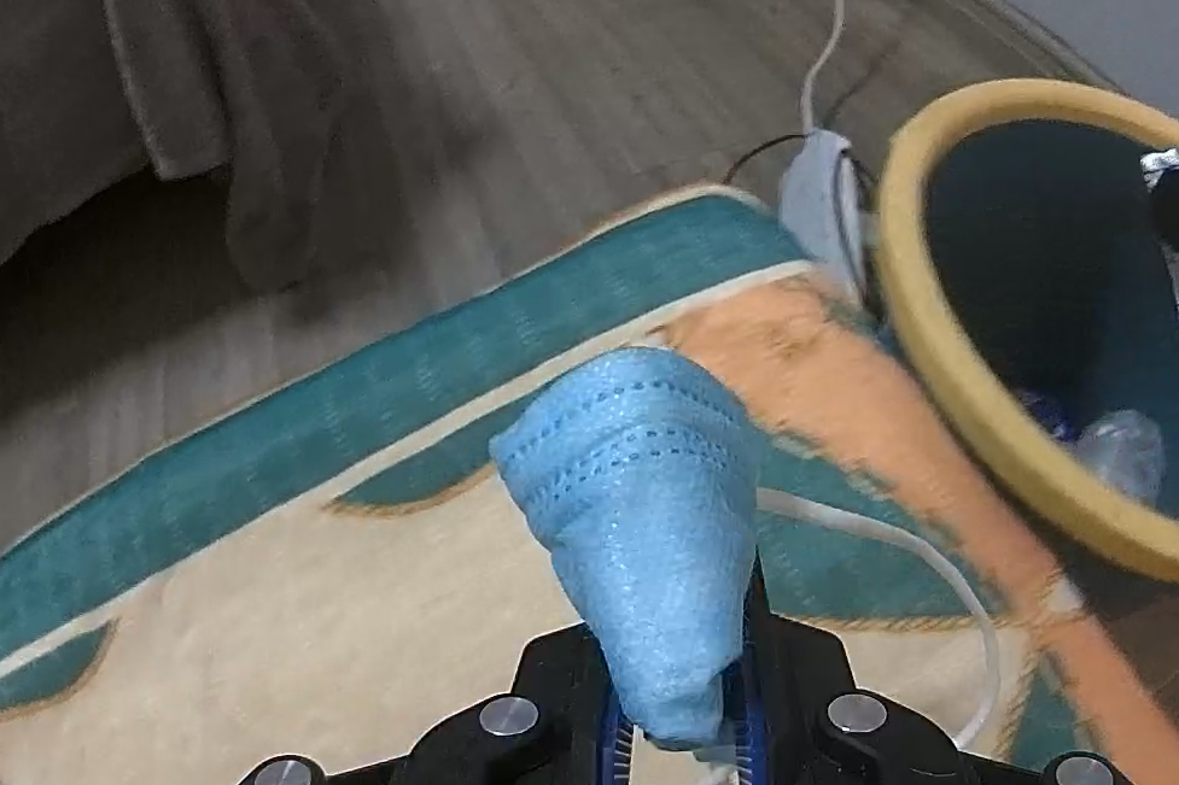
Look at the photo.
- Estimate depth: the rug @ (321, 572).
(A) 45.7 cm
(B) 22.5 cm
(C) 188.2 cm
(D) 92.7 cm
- B
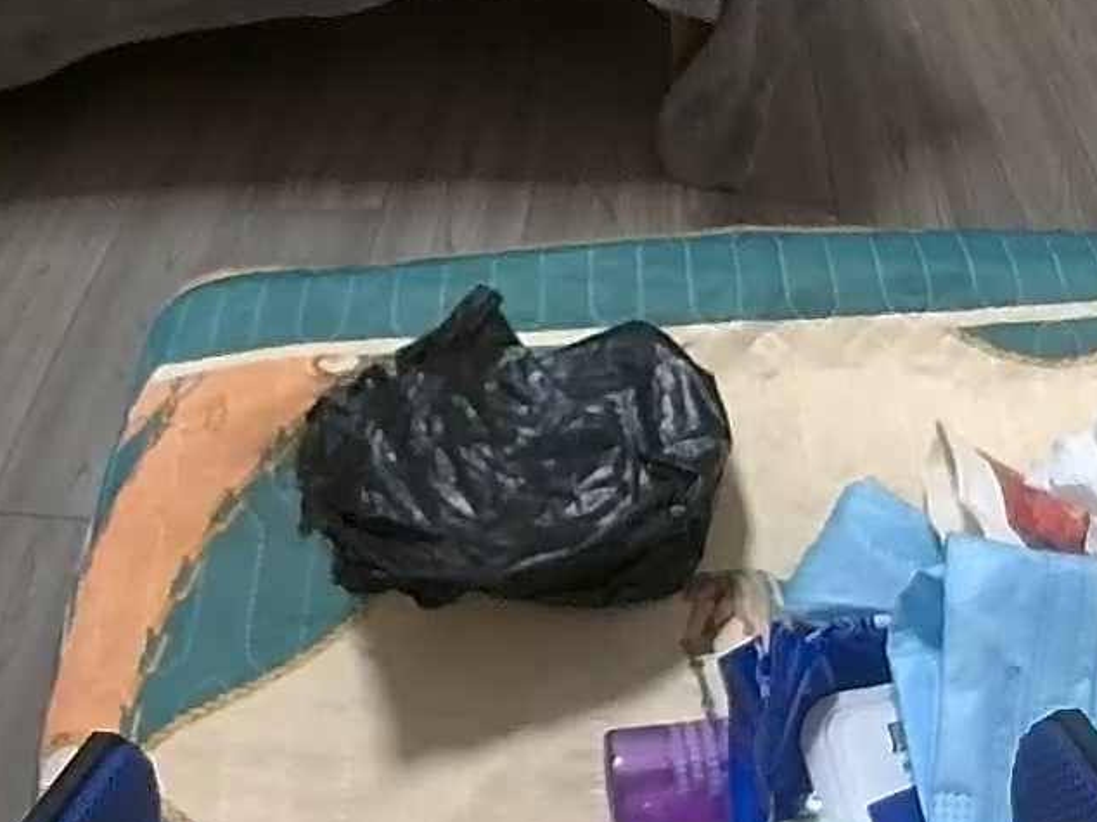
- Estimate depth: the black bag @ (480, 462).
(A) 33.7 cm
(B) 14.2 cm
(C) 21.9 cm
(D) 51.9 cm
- A
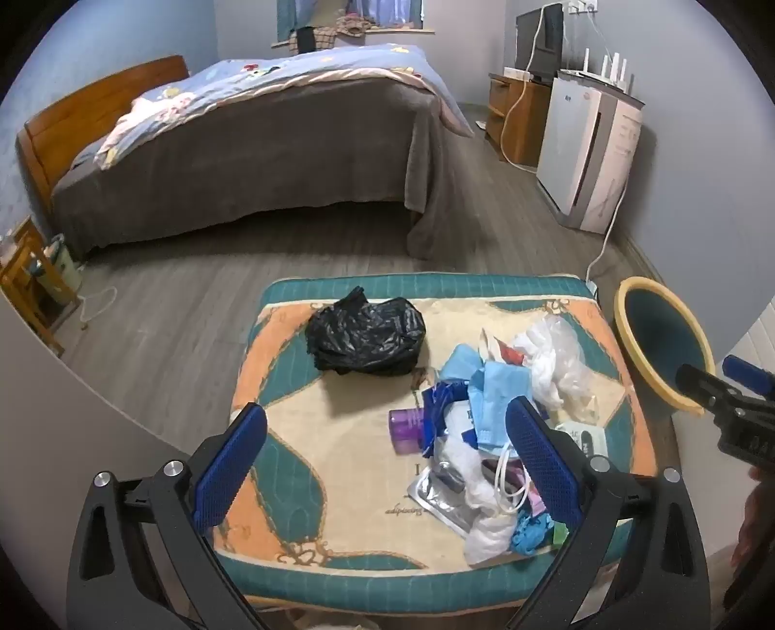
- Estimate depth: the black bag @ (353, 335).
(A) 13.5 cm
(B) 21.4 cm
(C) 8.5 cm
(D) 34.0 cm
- D
